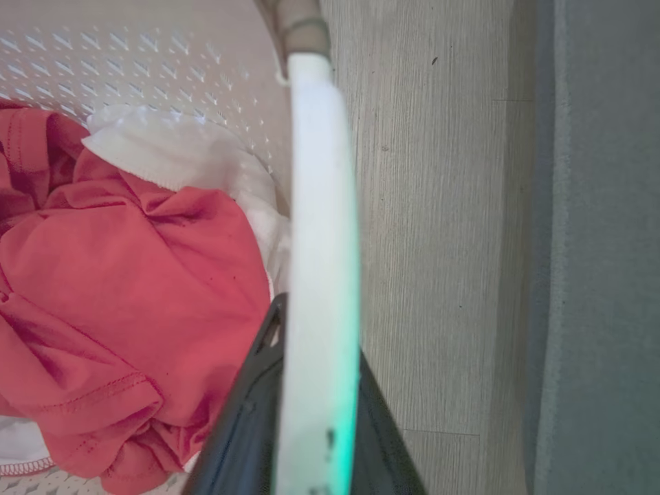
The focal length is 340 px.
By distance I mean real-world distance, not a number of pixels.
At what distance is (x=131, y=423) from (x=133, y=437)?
0.043 feet

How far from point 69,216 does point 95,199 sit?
0.016 meters

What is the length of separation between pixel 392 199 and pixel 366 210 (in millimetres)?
26

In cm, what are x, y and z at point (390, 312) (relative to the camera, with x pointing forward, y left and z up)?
(31.5, -5.5, -5.9)

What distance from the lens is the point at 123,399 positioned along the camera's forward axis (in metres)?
0.144

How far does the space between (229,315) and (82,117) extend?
0.451 ft

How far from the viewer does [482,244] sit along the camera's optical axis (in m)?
0.317

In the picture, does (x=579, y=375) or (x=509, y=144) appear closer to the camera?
(x=579, y=375)

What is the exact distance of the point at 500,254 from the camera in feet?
1.032

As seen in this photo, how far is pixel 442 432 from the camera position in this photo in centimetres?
30.3

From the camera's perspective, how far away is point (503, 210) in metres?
0.318

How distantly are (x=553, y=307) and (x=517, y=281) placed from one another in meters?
0.136

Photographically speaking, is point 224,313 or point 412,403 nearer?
point 224,313

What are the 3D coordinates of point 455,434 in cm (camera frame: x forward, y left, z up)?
(30.2, -10.9, -16.3)

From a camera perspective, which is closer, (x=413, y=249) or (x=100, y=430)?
(x=100, y=430)

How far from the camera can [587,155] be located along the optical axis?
0.169 meters

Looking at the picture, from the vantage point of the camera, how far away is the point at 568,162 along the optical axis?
177 mm

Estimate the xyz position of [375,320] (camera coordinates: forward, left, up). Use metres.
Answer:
(0.316, -0.041, -0.066)

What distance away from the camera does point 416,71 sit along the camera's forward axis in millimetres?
337

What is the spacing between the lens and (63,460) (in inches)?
5.51

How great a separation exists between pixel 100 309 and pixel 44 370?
33mm
